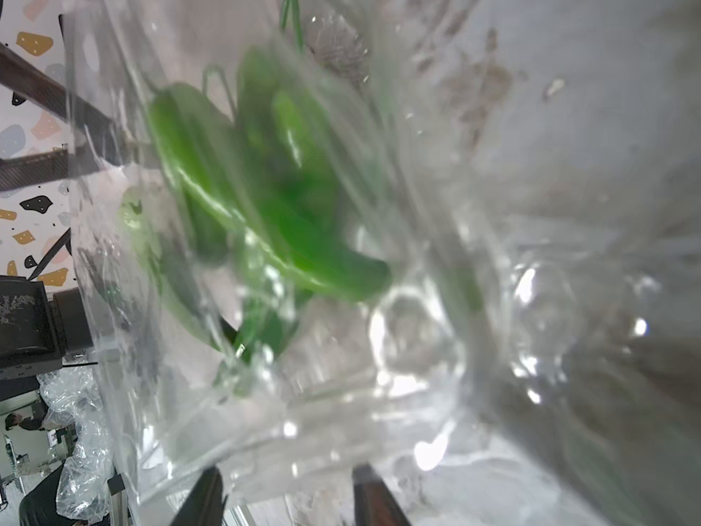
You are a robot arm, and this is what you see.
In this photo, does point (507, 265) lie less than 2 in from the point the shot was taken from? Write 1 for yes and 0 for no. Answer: 0
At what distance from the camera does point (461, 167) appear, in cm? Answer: 10.1 cm.
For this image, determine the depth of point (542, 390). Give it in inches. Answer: Close to 3.8 in.
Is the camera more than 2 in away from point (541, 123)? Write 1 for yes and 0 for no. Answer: 1
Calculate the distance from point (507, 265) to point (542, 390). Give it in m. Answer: Somewhere around 0.030 m.
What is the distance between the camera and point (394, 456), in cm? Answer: Depth: 13.2 cm.
